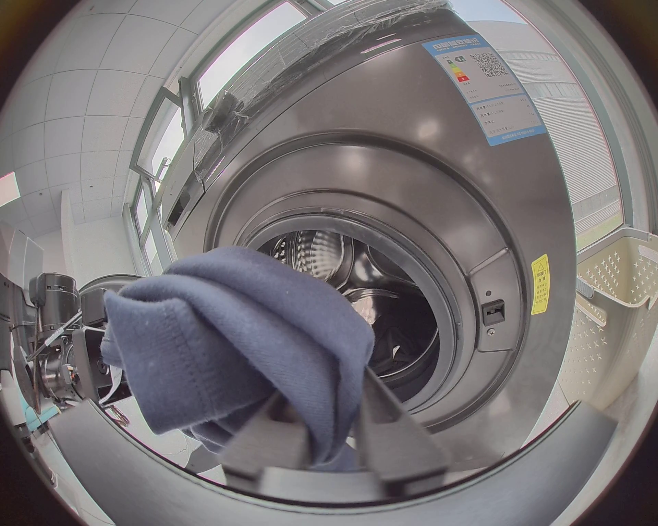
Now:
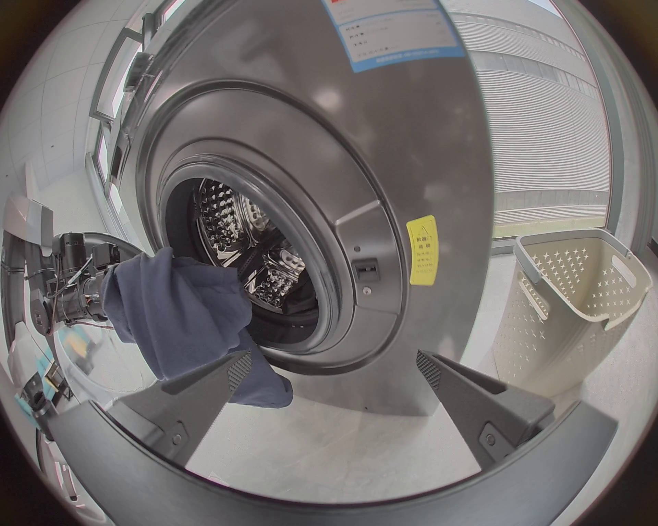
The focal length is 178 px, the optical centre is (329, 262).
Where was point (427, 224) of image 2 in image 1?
[543, 261]
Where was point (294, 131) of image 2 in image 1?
[438, 189]
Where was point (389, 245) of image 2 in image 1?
[514, 285]
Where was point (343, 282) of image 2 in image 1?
[469, 328]
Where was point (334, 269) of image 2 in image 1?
[463, 316]
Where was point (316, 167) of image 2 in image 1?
[457, 222]
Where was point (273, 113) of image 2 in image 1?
[417, 171]
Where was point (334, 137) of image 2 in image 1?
[476, 196]
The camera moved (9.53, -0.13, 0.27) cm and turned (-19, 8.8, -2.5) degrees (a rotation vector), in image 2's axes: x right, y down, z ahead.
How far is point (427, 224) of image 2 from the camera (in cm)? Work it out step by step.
In image 1: (543, 261)
Lens distortion: too large to triangulate
Depth: about 10.8 cm
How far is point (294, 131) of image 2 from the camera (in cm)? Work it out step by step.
In image 1: (438, 189)
Lens distortion: too large to triangulate
Depth: about 10.5 cm
